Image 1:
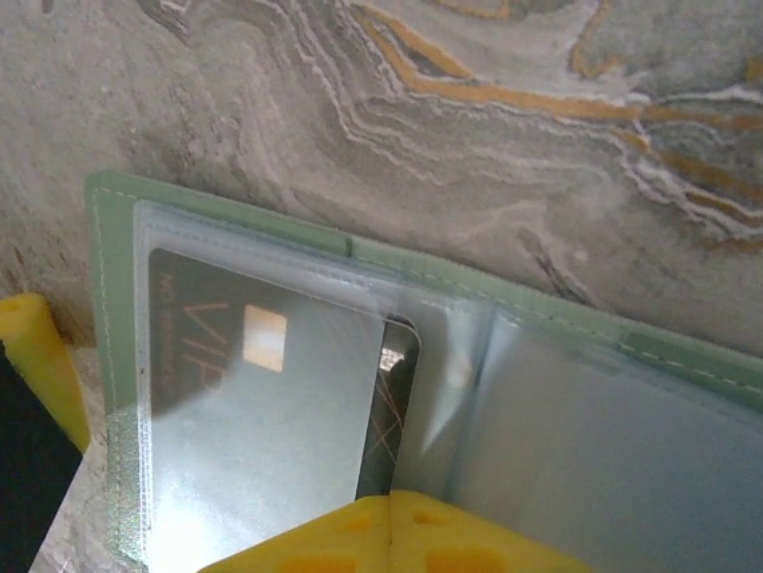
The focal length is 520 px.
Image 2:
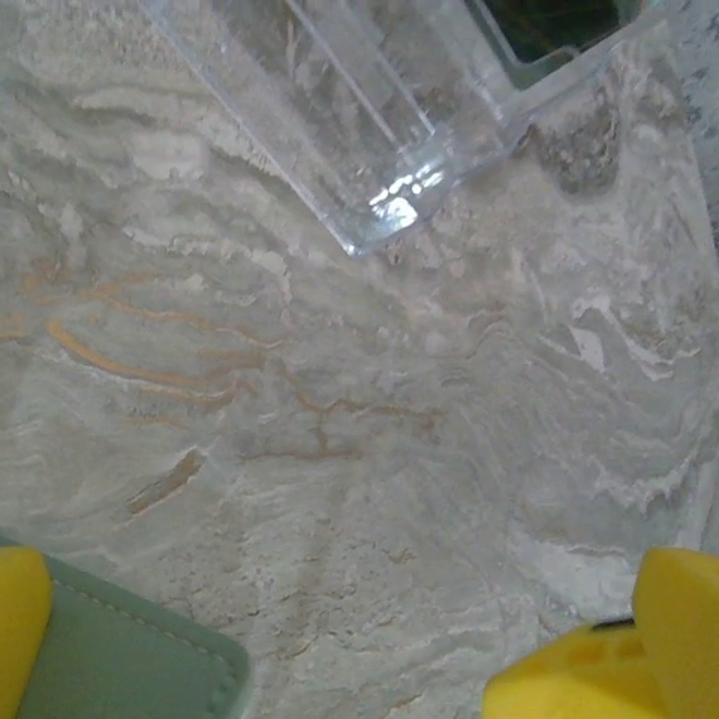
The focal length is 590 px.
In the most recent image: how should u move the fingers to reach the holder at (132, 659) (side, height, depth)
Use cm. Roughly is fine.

The move is 5 centimeters left, 6 centimeters down and 3 centimeters forward.

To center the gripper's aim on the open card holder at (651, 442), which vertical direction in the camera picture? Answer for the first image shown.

Up in the wrist-cam view.

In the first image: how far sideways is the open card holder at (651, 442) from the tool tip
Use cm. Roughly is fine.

It comes to 4 centimeters right.

